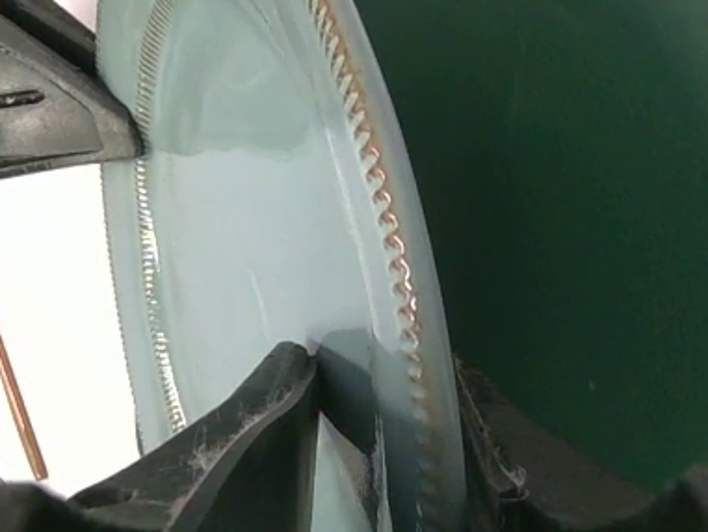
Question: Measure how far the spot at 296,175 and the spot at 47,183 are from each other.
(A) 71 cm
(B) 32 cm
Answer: (B) 32 cm

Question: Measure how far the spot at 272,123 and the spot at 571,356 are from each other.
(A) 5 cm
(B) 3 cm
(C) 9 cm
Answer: (C) 9 cm

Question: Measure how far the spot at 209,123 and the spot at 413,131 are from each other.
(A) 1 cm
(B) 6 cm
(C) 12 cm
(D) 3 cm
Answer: (B) 6 cm

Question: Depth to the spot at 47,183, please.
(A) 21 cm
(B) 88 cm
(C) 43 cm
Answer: (C) 43 cm

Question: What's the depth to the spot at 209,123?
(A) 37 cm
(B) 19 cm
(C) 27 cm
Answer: (B) 19 cm

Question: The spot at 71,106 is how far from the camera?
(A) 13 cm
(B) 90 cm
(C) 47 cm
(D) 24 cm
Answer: (D) 24 cm

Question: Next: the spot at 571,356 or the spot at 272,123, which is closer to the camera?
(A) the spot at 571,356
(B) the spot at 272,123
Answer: (B) the spot at 272,123

